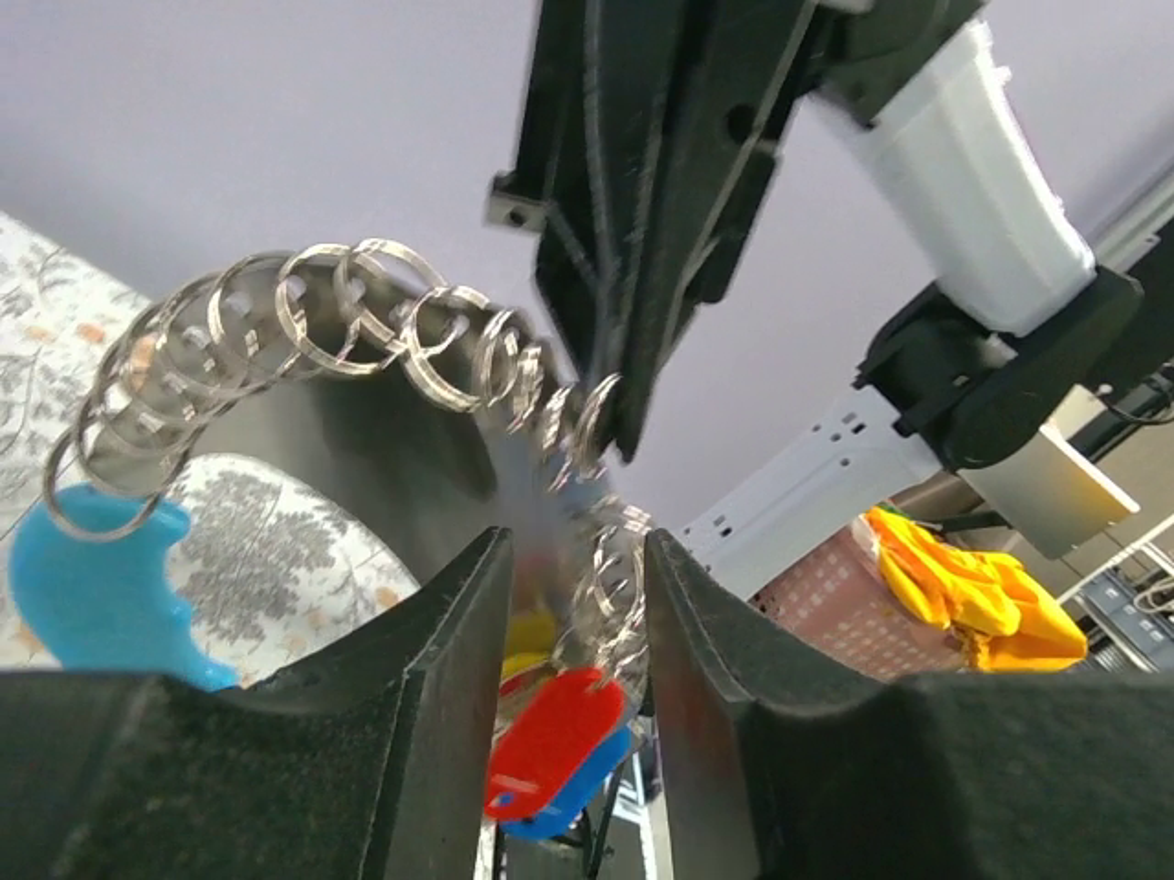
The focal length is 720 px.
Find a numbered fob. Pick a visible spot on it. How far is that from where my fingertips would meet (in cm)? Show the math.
Where the fingertips would meet: pixel (573, 538), depth ≈ 14.9 cm
Numbered fob: pixel (576, 706), depth ≈ 17.1 cm
Ahead = object depth − fingertip depth = 17.1 − 14.9 = 2.2 cm
Right of the fingertips ≈ 0.0 cm
Down from the fingertips ≈ 4.3 cm
Straight-line distance = √(ahead² + right² + down²) = √(2.2² + 0.0² + 4.3²) = 4.8 cm
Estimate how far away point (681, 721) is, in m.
0.10
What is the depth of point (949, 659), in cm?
87.9
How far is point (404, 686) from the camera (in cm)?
7.1
